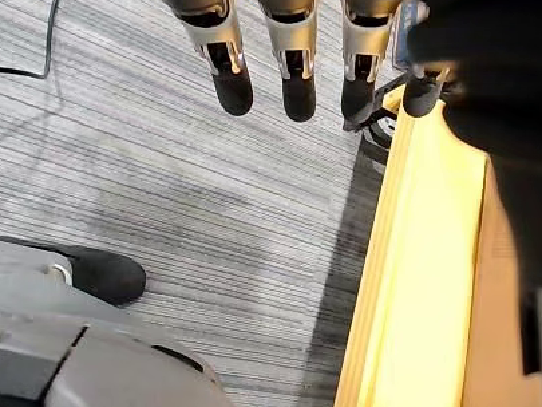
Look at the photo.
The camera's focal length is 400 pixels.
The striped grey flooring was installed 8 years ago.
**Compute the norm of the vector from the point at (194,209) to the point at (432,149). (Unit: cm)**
35.1

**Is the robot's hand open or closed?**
The hand looks open, with its fingers extended.

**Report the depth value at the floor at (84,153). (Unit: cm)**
55.7

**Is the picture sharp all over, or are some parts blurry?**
Some parts are blurry.

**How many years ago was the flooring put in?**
The flooring was put in 8 years ago.

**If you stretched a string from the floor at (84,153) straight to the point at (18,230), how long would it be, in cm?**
11.7

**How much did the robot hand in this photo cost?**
Can't tell from the photo.

